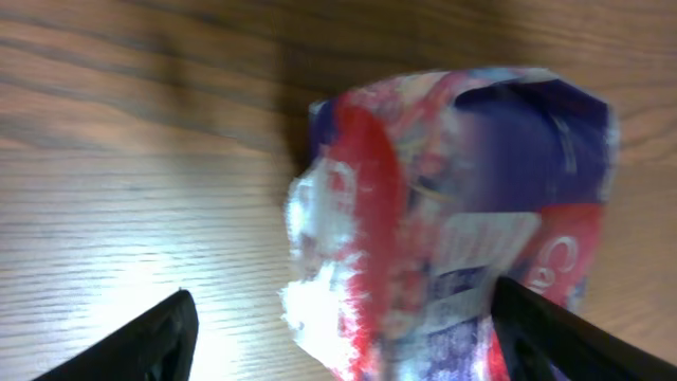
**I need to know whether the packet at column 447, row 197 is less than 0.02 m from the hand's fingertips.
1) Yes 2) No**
2) No

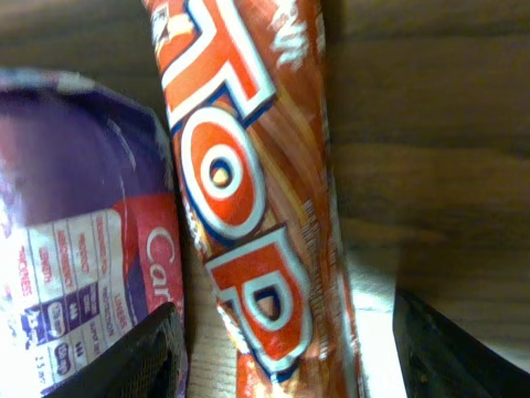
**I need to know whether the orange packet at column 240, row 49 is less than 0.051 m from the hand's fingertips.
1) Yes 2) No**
2) No

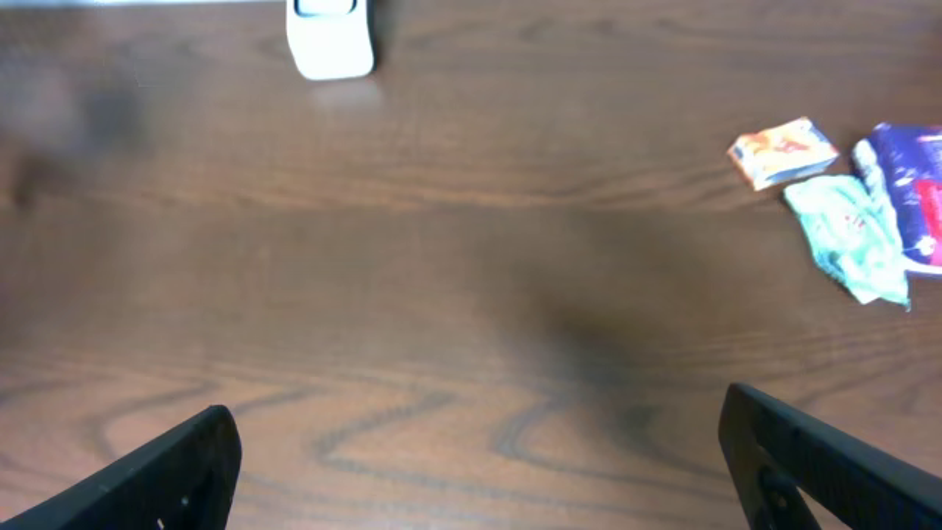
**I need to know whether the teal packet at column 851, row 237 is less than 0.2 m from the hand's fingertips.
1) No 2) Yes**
1) No

